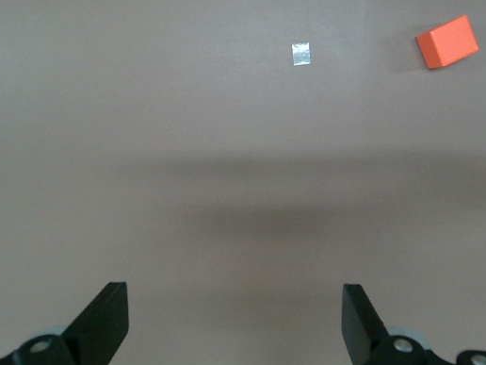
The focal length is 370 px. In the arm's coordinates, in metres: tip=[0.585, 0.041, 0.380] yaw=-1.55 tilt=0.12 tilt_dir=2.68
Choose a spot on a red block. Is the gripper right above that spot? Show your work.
Red block: pixel (449, 41)
Where the gripper would land: (266, 145)
Gap right in the image ≈ 0.239 m
Gap up in the image ≈ 0.140 m
Image right, in the arm's axes = (cos(yaw), sin(yaw)) = (cos(-1.55), sin(-1.55)) = (0.021, -1.000)
Image up, in the arm's axes = (-sin(yaw), cos(yaw)) = (1.000, 0.021)
Move = gap right × image right + gap up × image up = 0.239 × (0.021, -1.000) + 0.140 × (1.000, 0.021) = (0.145, -0.236) m
New position = tip + move = (0.585, 0.041) + (0.145, -0.236) = (0.730, -0.195) m
Distance to move = √(0.145² + (-0.236)²) = 0.277 m
Lined up (within 0.02 m)? 0.277 ≥ 0.02, so no
